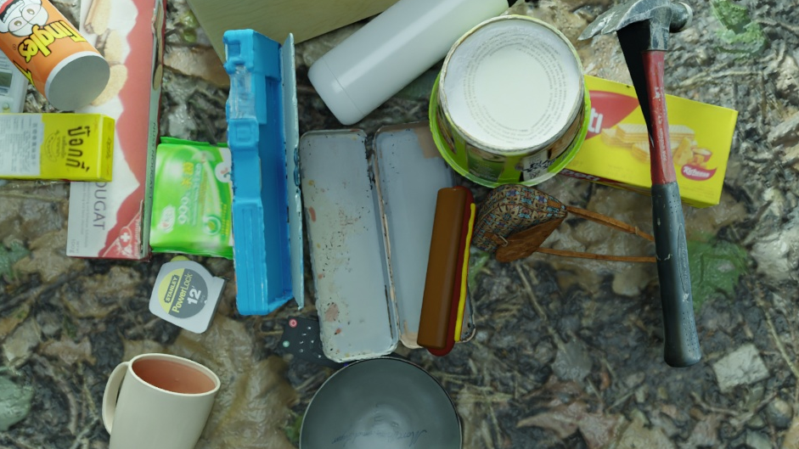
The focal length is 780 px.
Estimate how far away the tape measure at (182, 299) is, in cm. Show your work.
Opposite edges: (154, 282), (216, 307)
Actual size across the view ≈ 6.4 cm
Size in the image = √((216 - 154)² + (307 - 282)²) = 67 px
Depth = focal length · actual size / size in the image = 780 · 6.4 / 67 = 74.5 cm
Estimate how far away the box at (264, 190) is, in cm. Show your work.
Opposite edges: (255, 30), (267, 314)
Actual size across the view ≈ 25.7 cm
Size in the image = √((267 - 255)² + (314 - 30)²) = 284 px
Depth = focal length · actual size / size in the image = 780 · 25.7 / 284 = 70.6 cm
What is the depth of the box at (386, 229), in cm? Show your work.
Opposite edges: (356, 128), (379, 357)
Actual size across the view ≈ 21.7 cm
Size in the image = √((379 - 356)² + (357 - 128)²) = 230 px
Depth = focal length · actual size / size in the image = 780 · 21.7 / 230 = 73.6 cm
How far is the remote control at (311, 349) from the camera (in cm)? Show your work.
Opposite edges: (280, 339), (347, 363)
Actual size across the view ≈ 6.8 cm
Size in the image = √((347 - 280)² + (363 - 339)²) = 71 px
Depth = focal length · actual size / size in the image = 780 · 6.8 / 71 = 74.7 cm
